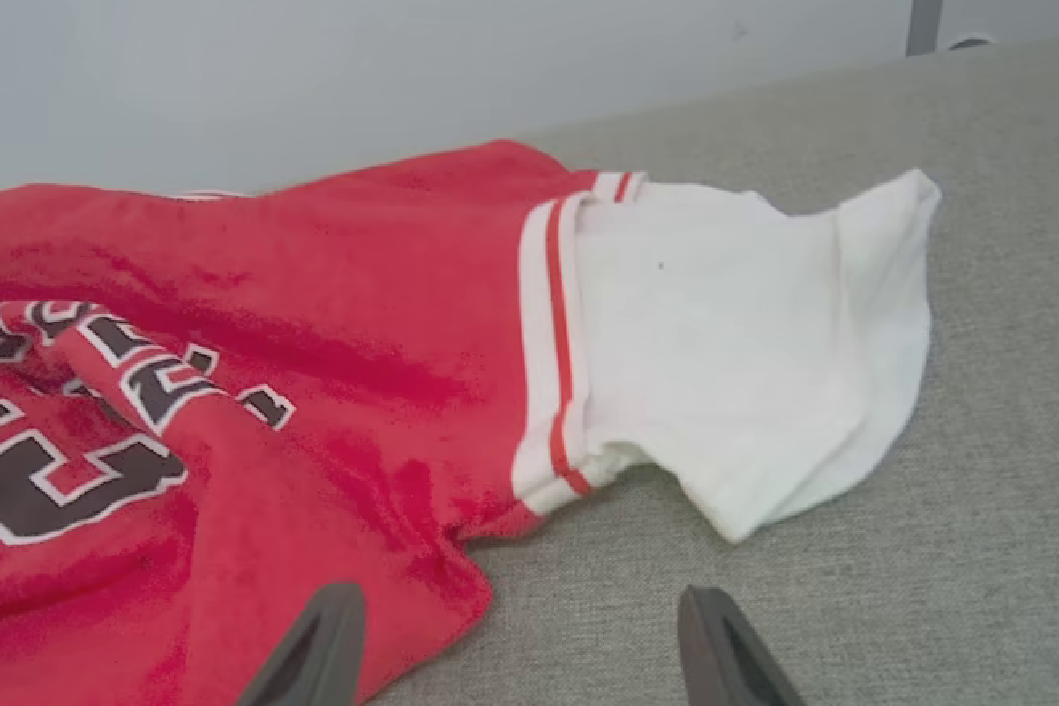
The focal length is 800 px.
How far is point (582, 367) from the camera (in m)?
0.211
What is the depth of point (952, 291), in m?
0.225
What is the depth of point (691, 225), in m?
0.228
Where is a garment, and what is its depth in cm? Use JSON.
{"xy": [171, 409], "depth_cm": 19.8}
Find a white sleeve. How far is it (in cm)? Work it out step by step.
Position in the image: (757, 317)
Opposite edges: (590, 367), (927, 351)
Apparent size = sqrt((927 - 590)^2 + (367 - 351)^2) = 337 px
Physical size: about 8.5 cm
Depth = focal length * physical size / apparent size = 800 * 8.5 / 337 = 20.2 cm
